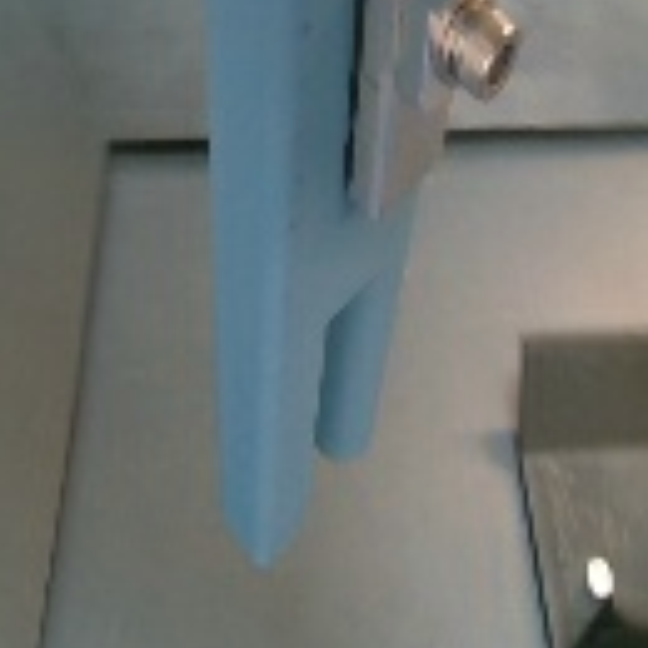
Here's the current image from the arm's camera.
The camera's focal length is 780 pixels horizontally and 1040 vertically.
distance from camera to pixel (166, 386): 37.4 cm
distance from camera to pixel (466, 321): 39.3 cm
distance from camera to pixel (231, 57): 13.9 cm
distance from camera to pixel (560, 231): 41.9 cm
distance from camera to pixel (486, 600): 33.5 cm
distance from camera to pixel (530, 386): 34.8 cm
